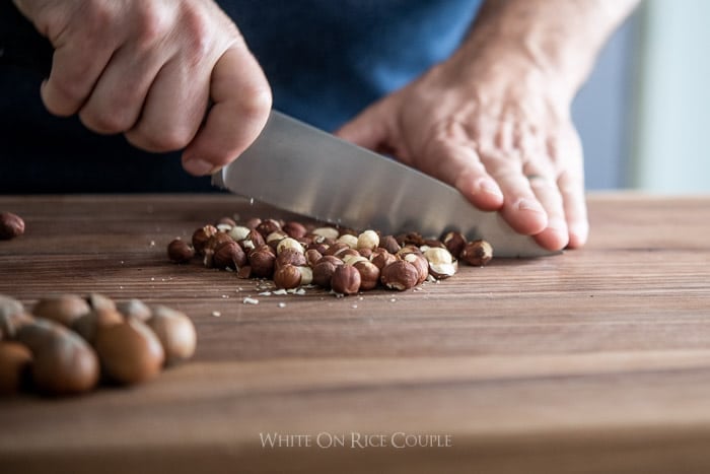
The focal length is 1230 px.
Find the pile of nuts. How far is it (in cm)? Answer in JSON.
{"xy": [329, 254], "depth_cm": 51.4}
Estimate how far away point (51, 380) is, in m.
0.385
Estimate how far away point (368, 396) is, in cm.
39.4
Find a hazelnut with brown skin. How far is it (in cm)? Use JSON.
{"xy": [59, 358], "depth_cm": 38.5}
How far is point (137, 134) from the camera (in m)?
0.512
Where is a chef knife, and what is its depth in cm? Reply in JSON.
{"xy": [358, 187], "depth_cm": 56.2}
